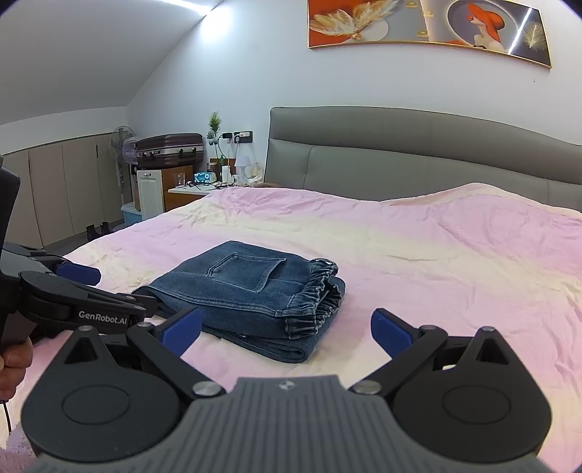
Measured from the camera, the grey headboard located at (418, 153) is 1.1 metres away.
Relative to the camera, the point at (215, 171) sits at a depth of 2.1 metres.
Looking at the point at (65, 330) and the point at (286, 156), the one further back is the point at (286, 156).
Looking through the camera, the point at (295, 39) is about 1.4 metres away.
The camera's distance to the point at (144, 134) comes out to 2.6 metres.
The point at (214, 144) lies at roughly 2.1 metres from the camera.
